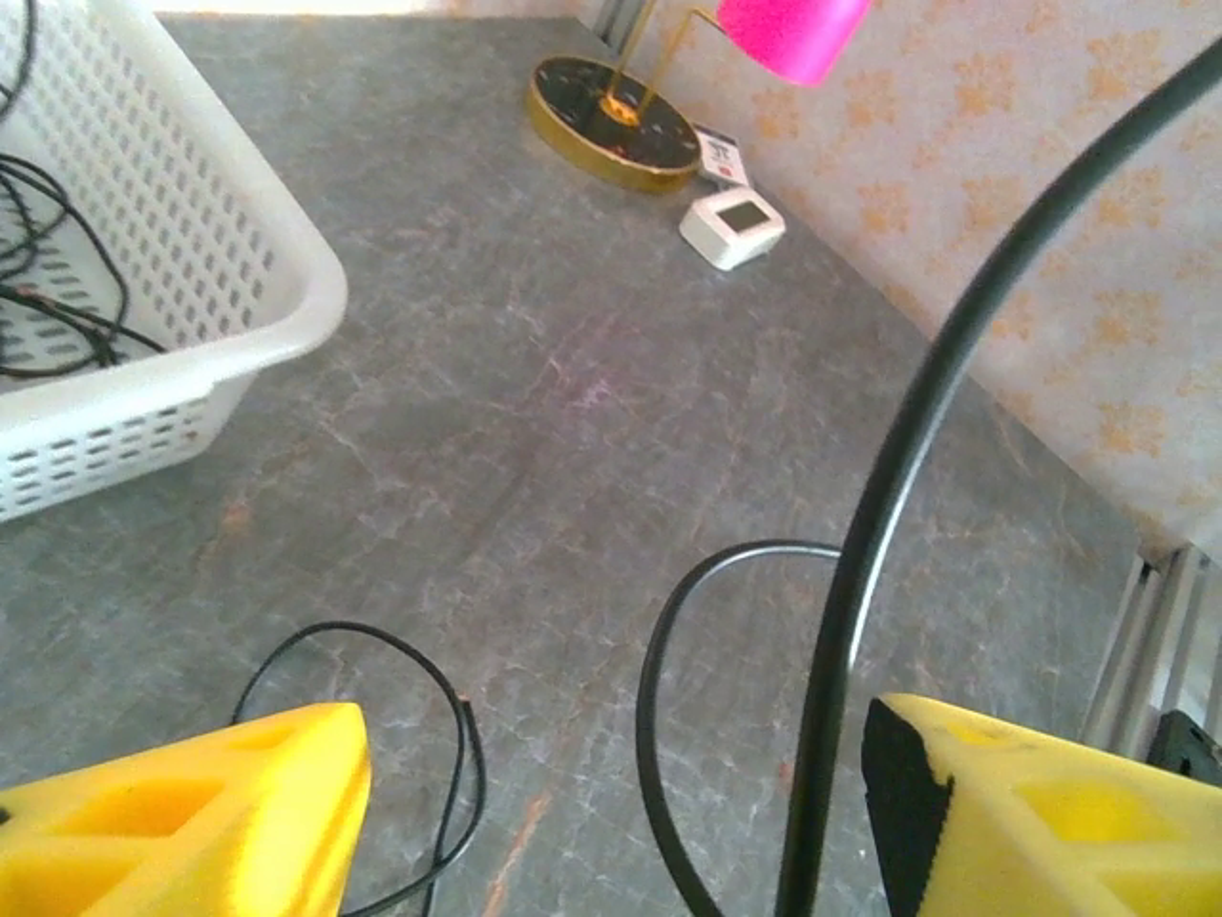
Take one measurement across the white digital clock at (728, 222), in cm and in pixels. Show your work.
True span ≈ 5.9 cm
Edges: (705, 199), (759, 253)
Span in the image = √((759 - 705)² + (253 - 199)²) = 76 px
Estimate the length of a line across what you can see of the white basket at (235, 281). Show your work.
True span ≈ 16.6 cm
Edges: (173, 42), (173, 463)
Span in the image = 463 - 42 = 421 px
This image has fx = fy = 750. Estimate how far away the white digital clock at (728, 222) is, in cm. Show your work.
Distance from the camera = focal length · true span / span in the image = 750 · 5.9 / 76 = 58.2 cm
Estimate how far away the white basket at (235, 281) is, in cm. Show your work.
Distance from the camera = focal length · true span / span in the image = 750 · 16.6 / 421 = 29.6 cm
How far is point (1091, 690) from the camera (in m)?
0.464
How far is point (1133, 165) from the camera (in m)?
0.560
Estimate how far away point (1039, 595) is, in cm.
50.0
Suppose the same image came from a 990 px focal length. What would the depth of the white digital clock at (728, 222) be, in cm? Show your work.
Distance from the camera = focal length · true span / span in the image = 990 · 5.9 / 76 = 76.9 cm
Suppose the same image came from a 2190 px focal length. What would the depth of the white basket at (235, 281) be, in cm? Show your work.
Distance from the camera = focal length · true span / span in the image = 2190 · 16.6 / 421 = 86.4 cm
